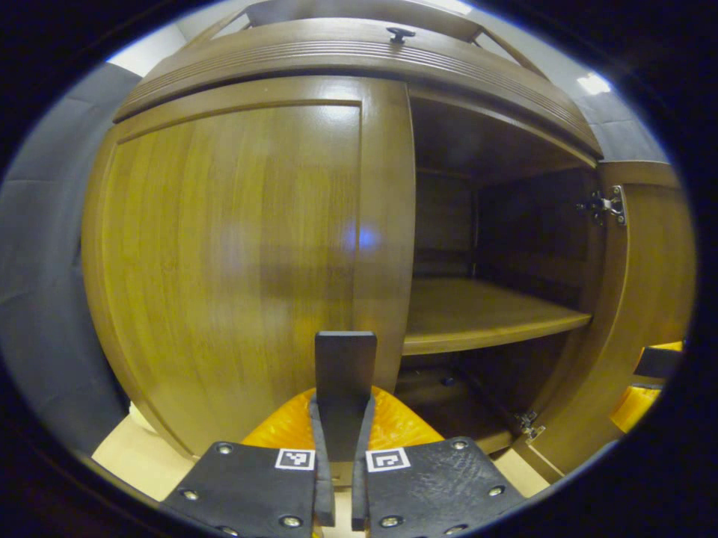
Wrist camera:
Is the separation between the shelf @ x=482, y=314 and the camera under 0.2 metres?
no
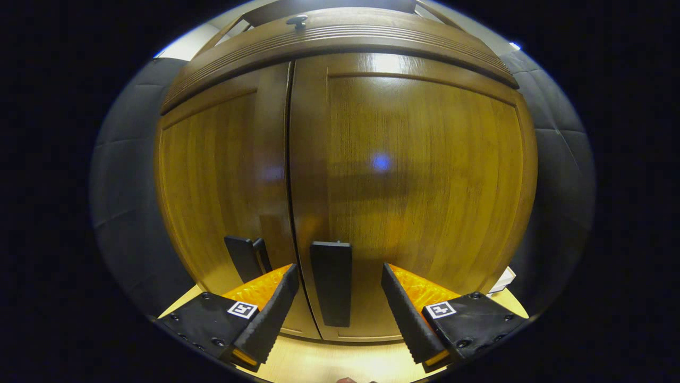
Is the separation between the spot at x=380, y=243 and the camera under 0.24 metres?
yes
